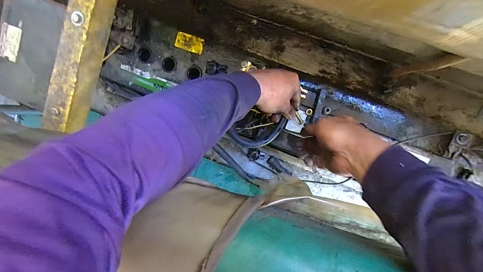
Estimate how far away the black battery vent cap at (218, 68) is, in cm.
43.2
